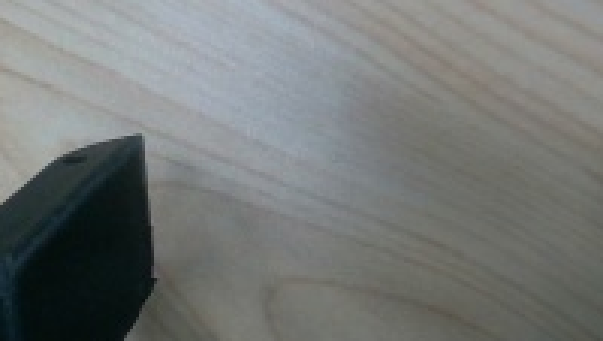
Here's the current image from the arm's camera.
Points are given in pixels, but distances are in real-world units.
Measured point to point, the spot at <562, 200> and the spot at <164, 89> are 0.07 m apart.
In the real scene, the spot at <82, 321> and the spot at <459, 34> are separated by 0.08 m, point to point.
Relative to the camera, the spot at <242, 104> sits at a depth of 0.12 m.
The spot at <571, 258> appears at a camera distance of 0.10 m.
In the real scene, the spot at <571, 258> and the spot at <185, 125> are separated by 0.07 m, point to point.
The spot at <185, 125> has a depth from the camera of 0.12 m.
Between the spot at <82, 321> and the spot at <459, 34>, the object deeper in the scene is the spot at <459, 34>.
